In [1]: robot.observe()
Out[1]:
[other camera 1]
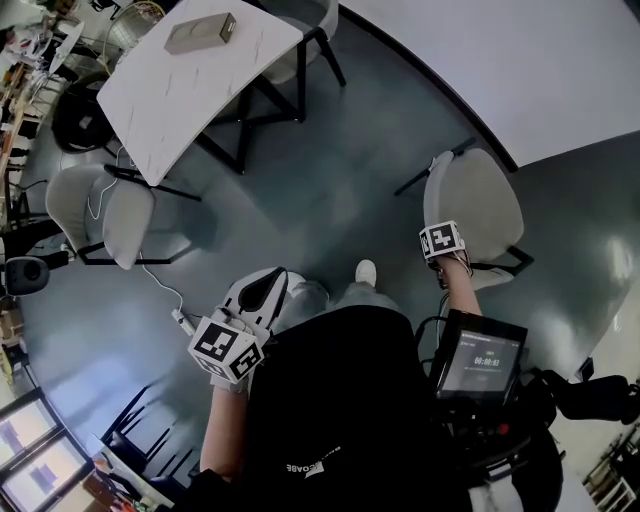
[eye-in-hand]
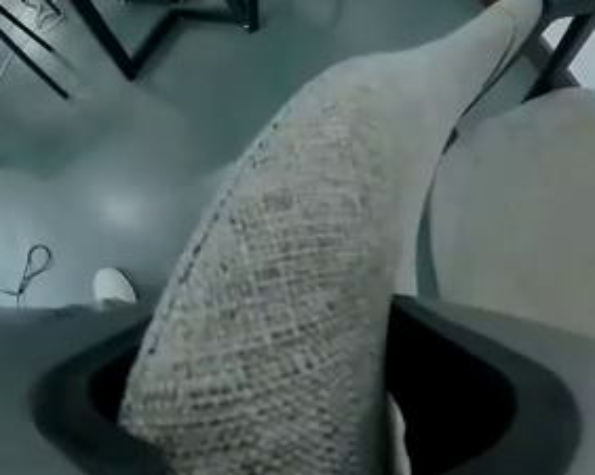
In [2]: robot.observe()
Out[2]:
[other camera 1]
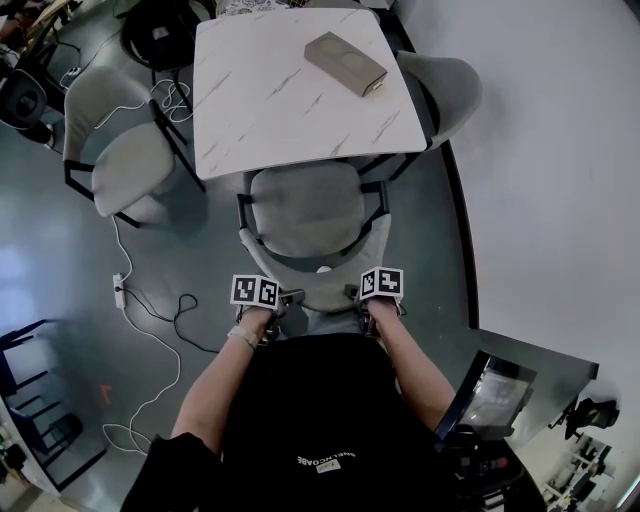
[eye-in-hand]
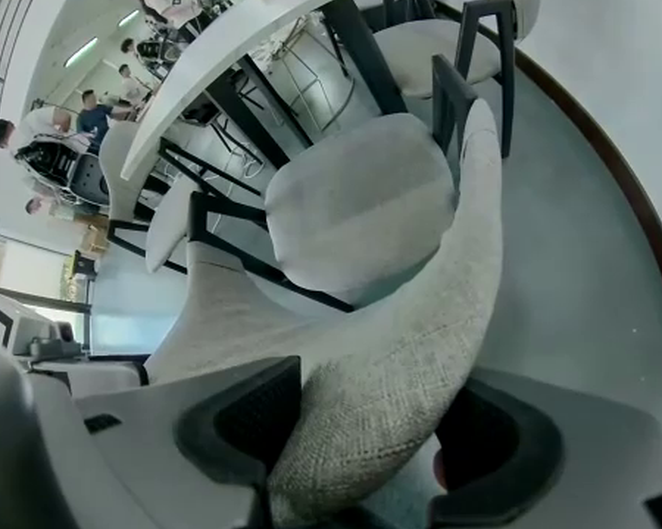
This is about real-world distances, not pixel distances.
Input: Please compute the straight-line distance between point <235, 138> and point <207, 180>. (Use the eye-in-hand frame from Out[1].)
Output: From point <235, 138> to point <207, 180> it is 141 mm.
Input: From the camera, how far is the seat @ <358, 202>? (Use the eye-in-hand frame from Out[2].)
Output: The seat @ <358, 202> is at a depth of 442 mm.
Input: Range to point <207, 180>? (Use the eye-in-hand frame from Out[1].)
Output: Point <207, 180> lies at roughly 851 mm from the camera.
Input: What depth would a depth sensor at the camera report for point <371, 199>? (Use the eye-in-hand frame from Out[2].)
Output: Point <371, 199> appears at a camera distance of 429 mm.
